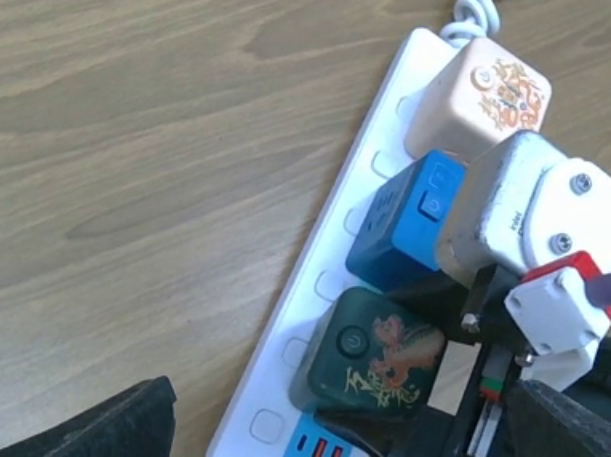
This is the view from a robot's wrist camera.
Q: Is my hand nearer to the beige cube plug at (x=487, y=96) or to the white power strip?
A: white power strip
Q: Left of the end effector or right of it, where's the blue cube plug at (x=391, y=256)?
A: right
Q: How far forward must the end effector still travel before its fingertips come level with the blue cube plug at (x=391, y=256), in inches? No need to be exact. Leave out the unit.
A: 5
